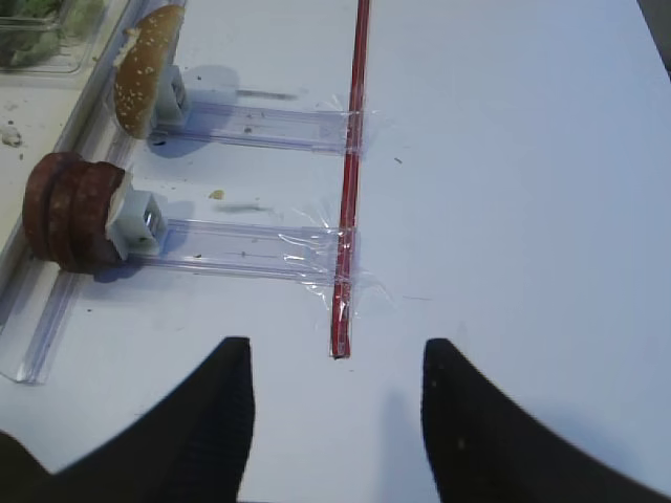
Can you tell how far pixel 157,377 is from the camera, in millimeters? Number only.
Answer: 284
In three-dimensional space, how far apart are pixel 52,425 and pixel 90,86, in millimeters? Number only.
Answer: 232
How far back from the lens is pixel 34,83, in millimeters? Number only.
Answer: 395
